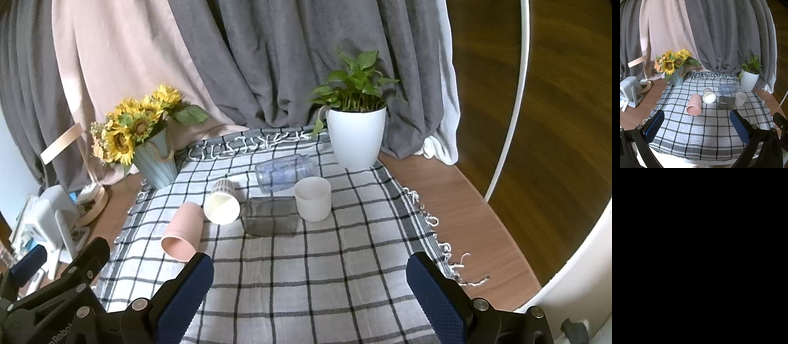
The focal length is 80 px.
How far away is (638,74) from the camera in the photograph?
2.278 feet

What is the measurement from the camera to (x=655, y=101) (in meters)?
0.46

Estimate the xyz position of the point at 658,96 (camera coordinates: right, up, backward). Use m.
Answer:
(-0.330, -0.092, -0.503)

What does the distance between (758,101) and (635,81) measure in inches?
33.68

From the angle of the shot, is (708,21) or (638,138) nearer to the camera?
(638,138)

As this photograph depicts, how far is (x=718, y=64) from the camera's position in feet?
2.18

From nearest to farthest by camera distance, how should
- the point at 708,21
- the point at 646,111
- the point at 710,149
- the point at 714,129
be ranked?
the point at 710,149 < the point at 714,129 < the point at 646,111 < the point at 708,21

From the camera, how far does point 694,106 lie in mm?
403

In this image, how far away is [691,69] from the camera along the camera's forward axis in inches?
27.71

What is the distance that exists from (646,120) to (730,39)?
2.484 ft

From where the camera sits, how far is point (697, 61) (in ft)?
2.01

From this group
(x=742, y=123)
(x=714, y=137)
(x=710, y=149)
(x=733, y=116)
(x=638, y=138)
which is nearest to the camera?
(x=638, y=138)

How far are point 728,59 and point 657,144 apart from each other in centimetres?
70.3

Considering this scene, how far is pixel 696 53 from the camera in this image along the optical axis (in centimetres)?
67.0

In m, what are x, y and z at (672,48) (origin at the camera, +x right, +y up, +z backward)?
(-0.255, 0.301, -0.588)

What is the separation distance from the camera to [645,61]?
0.61 meters

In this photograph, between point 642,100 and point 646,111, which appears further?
point 642,100

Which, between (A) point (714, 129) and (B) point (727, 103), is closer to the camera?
(A) point (714, 129)

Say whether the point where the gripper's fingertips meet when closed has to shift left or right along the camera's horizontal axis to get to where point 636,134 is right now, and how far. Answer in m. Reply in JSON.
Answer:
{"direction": "left", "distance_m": 0.053}

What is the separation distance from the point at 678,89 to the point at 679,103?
15.1 cm

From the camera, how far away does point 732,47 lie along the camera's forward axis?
1.686 ft

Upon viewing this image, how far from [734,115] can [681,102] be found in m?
0.41

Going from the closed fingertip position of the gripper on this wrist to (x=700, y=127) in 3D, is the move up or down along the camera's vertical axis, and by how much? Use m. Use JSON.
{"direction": "down", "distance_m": 0.157}

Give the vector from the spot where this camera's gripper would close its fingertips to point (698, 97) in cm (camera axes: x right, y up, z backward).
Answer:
(-1.9, -3.3, -28.6)

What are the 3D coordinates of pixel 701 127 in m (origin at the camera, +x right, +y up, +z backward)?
(-0.009, -0.200, -0.325)

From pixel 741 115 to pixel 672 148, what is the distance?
1.239 ft

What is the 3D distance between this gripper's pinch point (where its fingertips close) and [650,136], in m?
0.09
